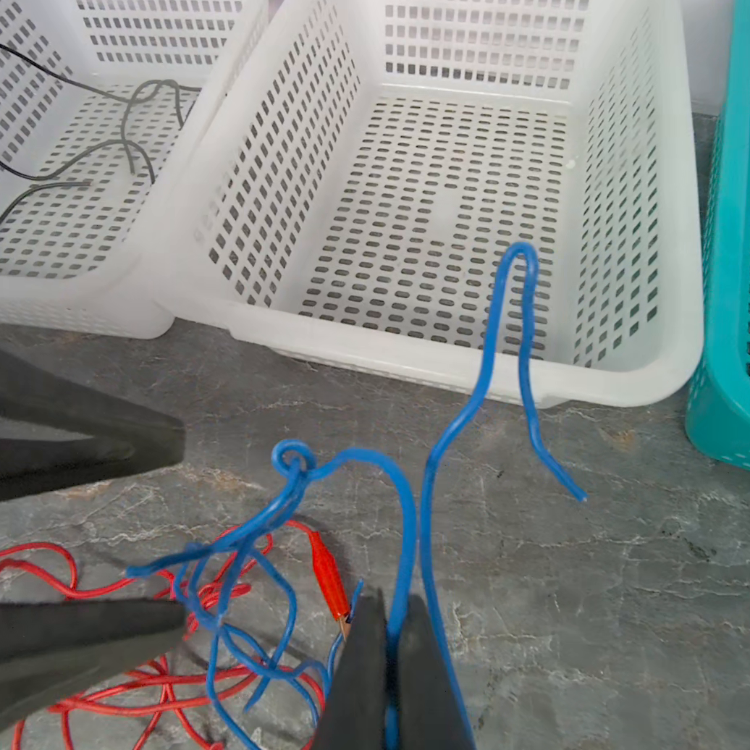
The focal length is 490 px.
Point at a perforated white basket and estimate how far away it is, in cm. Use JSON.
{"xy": [453, 111], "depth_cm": 43.0}
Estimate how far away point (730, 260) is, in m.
0.219
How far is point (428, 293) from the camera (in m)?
0.340
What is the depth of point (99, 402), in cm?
12.3
